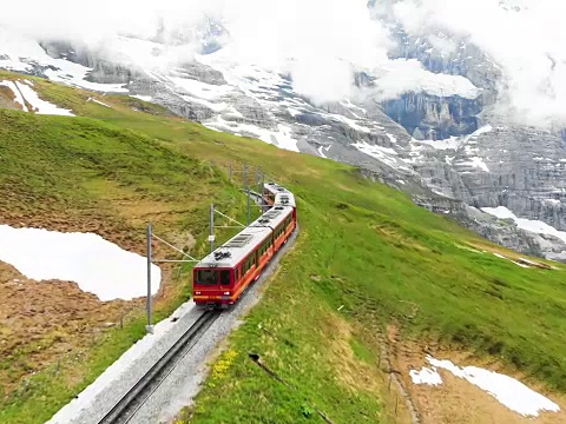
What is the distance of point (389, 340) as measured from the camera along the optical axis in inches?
1751

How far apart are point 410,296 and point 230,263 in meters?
23.8

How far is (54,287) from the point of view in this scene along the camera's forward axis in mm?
36771

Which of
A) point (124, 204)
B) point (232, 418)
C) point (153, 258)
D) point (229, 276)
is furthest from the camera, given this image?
point (124, 204)

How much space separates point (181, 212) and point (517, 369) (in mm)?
36204

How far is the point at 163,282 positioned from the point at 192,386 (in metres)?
17.4

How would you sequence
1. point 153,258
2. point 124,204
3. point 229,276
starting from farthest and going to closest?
1. point 124,204
2. point 153,258
3. point 229,276

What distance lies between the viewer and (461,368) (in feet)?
140

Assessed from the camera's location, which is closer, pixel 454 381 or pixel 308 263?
pixel 454 381

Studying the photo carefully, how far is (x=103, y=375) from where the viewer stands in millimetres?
27701

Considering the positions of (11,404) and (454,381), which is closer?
(11,404)

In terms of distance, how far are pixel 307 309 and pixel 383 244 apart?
33630 millimetres

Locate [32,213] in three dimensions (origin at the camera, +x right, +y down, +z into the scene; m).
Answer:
(-21.82, 0.16, 46.48)

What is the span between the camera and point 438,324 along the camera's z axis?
48.7 m

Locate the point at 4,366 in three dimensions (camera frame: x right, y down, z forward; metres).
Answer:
(-14.36, 8.02, 27.57)

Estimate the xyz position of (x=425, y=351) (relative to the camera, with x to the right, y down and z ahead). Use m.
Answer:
(12.34, 12.14, 44.06)

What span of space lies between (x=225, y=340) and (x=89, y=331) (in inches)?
339

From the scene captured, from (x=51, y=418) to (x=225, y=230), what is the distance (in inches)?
1343

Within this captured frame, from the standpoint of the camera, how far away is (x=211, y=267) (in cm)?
3692

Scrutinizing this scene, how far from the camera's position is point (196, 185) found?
65236 millimetres

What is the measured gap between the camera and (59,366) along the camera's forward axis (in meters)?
28.2

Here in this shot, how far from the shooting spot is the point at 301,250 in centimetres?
5739

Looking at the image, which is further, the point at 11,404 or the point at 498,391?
the point at 498,391
